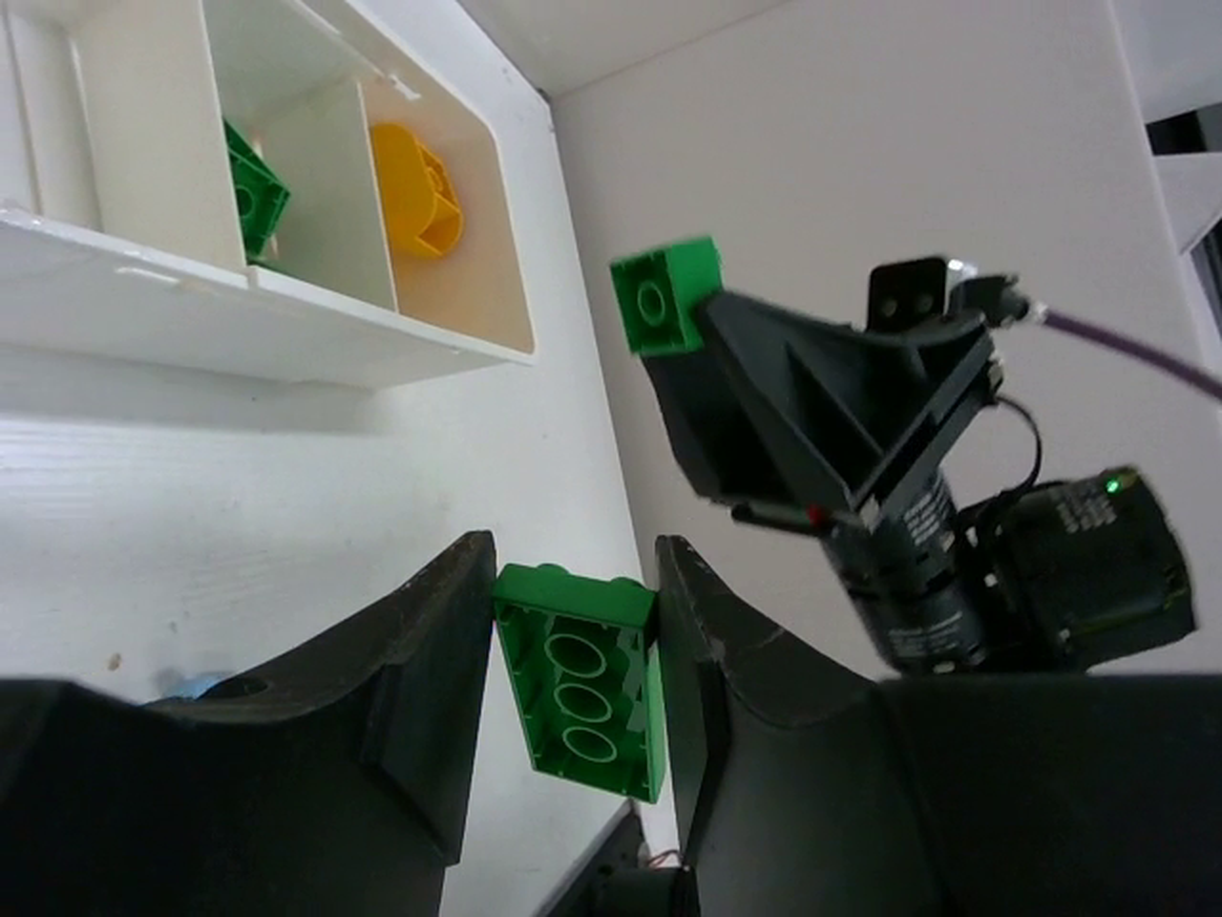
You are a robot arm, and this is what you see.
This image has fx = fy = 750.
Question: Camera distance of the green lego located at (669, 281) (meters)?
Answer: 0.222 m

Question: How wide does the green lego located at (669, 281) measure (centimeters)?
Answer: 3.2 cm

